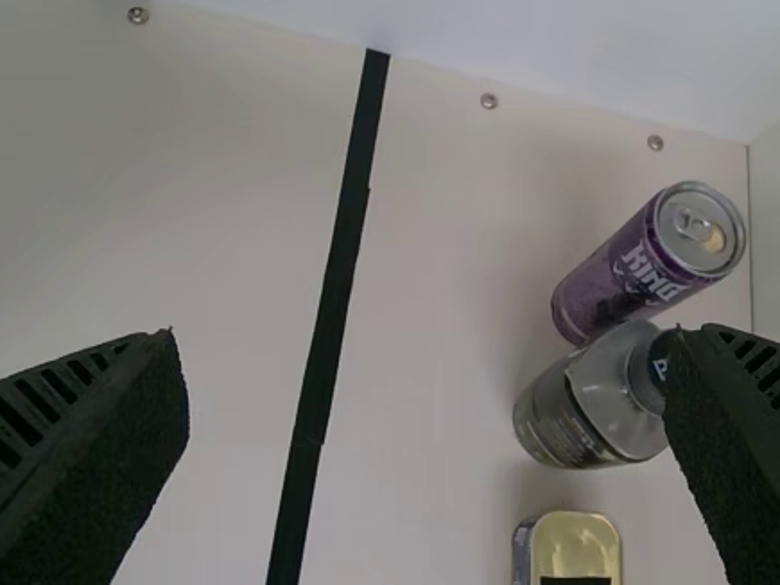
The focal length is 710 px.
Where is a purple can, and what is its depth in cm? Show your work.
Pixel: (684, 241)
Edges: (624, 226), (668, 306)
Span in pixels = sqrt((668 - 624)^2 + (306 - 226)^2) = 91 px
Physical span: about 5.1 cm
Distance from the camera = focal length * physical span / span in pixels = 710 * 5.1 / 91 = 39.8 cm
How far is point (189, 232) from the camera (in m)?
0.453
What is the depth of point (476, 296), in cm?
48.9
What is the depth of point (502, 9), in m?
0.480
